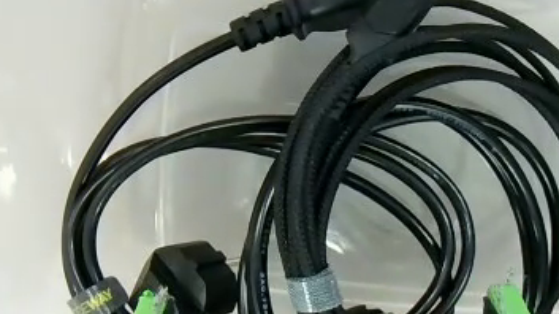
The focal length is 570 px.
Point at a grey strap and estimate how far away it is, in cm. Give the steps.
Pixel: (317, 292)
Edges: (290, 299), (338, 287)
Apparent span = sqrt((338 - 290)^2 + (299 - 287)^2) = 49 px
Physical span ≈ 1.5 cm
Distance = focal length * physical span / apparent span = 570 * 1.5 / 49 = 17.4 cm
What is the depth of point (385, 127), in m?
0.214
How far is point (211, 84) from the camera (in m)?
0.232
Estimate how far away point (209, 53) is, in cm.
20.4
